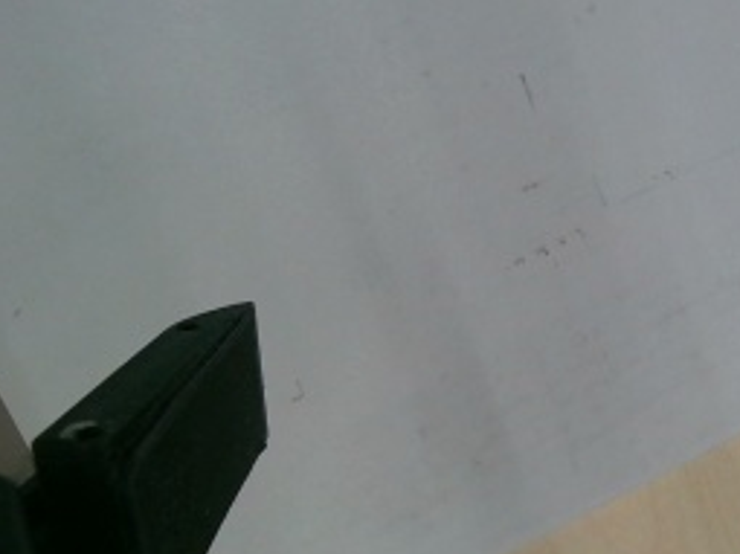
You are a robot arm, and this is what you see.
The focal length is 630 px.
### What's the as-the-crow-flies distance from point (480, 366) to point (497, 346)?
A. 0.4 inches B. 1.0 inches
A

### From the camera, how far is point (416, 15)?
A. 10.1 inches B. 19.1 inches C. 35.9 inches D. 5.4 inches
A

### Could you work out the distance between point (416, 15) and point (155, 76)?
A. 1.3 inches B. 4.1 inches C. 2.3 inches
B

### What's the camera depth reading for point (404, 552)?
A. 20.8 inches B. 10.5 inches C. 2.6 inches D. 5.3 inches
B

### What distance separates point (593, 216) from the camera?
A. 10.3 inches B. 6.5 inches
A

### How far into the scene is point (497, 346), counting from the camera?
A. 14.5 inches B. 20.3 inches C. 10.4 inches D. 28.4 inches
C

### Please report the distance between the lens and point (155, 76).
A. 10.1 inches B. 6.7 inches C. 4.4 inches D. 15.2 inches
A

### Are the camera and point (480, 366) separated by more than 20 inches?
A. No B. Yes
A

